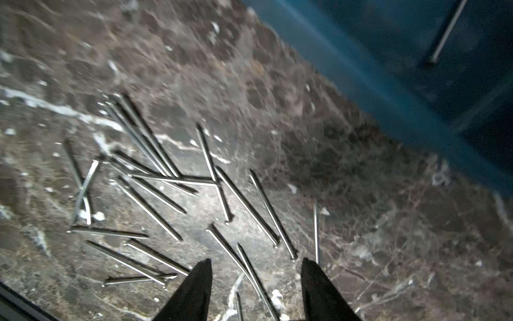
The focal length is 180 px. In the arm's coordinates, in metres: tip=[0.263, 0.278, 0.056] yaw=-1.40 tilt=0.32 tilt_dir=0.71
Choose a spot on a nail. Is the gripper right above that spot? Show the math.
Nail: pixel (257, 184)
Where the gripper would land: (264, 224)
Gap right in the picture ≈ -0.006 m
Gap up in the picture ≈ 0.029 m
Picture right, in the arm's axes = (cos(yaw), sin(yaw)) = (cos(-1.40), sin(-1.40)) = (0.170, -0.985)
Picture up, in the arm's axes = (-sin(yaw), cos(yaw)) = (0.985, 0.170)
Move = gap right * picture right + gap up * picture up = -0.006 * (0.170, -0.985) + 0.029 * (0.985, 0.170) = (0.028, 0.011) m
New position = tip + move = (0.263, 0.278) + (0.028, 0.011) = (0.291, 0.289) m
Length of the move = sqrt(0.028^2 + 0.011^2) = 0.030 m
Lined up (within 0.02 m)? 0.030 >= 0.02, so no
